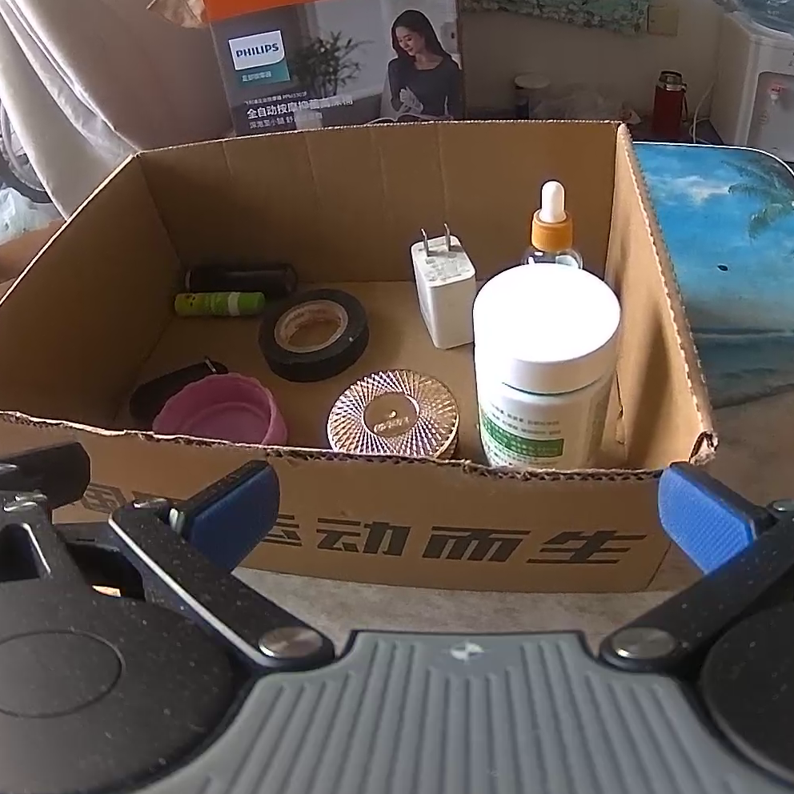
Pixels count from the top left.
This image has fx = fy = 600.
Operator: Sweeping the white bottle seen at (x=545, y=324) away from the black tape roll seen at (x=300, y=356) means moving it which way in the image, left or right?
1) left
2) right
Robot: 2
Operator: If the two vertical halves of the frame changed places, would the part of the pink bowl seen at (x=229, y=407) be found to the left of the centre line?
1) yes
2) no
Robot: 2
Operator: As the camera sees it, on which side, left or right, is the black tape roll free to be touched without a sideways swipe also catching the white charger?
1) left
2) right
Robot: 1
Operator: If the pink bowl seen at (x=229, y=407) were pushed a little toward the left edge of the frame, would it get farther from the centre?
1) yes
2) no
Robot: 1
